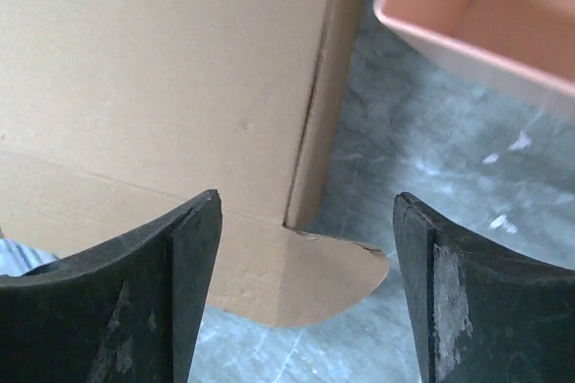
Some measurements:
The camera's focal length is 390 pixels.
How far am I from the box at (515, 2), measured at the fingertips? -> 13.9 centimeters
In a straight line, how far is the cardboard at (175, 50) from the fingertips? -> 12.8 centimeters
